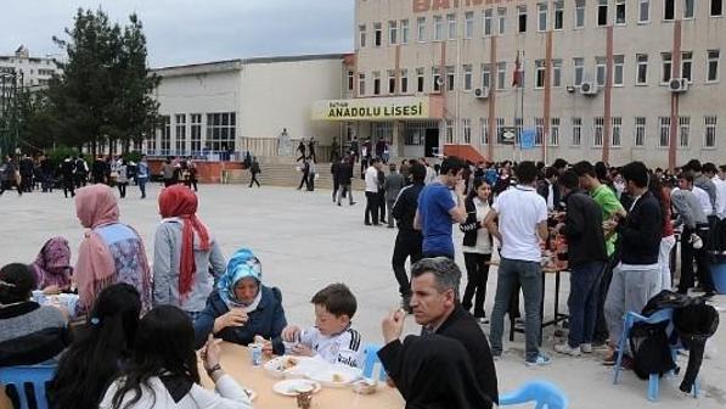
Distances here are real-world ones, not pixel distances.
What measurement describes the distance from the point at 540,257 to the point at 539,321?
1.94 feet

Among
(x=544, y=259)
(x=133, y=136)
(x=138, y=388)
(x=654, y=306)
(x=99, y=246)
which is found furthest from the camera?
(x=133, y=136)

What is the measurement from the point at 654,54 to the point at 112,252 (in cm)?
3625

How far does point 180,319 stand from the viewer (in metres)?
3.05

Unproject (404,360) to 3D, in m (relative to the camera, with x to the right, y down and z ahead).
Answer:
(0.15, 0.58, 2.81)

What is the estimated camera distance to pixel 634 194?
7074 millimetres

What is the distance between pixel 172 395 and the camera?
2951 mm

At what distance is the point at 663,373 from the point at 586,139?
3371cm

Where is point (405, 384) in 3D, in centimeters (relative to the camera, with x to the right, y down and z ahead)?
(16, 67, 280)

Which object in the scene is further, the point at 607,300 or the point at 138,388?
the point at 607,300

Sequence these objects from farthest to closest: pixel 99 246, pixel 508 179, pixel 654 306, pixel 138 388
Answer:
pixel 508 179 → pixel 654 306 → pixel 99 246 → pixel 138 388

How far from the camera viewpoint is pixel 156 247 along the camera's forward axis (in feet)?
16.8

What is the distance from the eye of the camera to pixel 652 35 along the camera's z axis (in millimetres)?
36761

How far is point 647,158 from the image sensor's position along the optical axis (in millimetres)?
36301

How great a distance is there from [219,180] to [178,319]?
37410mm

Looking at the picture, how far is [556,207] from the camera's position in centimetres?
1314

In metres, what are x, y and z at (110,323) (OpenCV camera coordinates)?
(-1.14, 0.53, 3.35)

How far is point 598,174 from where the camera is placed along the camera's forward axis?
991cm

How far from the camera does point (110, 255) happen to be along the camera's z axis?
468cm

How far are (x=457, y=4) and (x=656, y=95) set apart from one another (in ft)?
41.8

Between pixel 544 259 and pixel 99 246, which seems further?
pixel 544 259

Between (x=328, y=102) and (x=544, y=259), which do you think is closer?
(x=544, y=259)

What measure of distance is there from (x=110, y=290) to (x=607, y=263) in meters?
5.29
